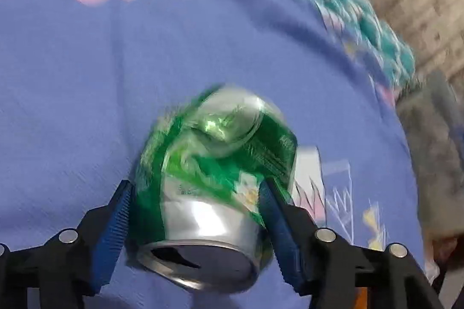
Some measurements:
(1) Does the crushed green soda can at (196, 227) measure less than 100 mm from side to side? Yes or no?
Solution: Yes.
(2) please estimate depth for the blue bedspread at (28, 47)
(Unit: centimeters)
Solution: 13.8 cm.
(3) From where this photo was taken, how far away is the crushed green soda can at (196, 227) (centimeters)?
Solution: 9.5 cm.
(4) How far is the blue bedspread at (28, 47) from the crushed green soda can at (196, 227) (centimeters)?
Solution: 14.7 cm.
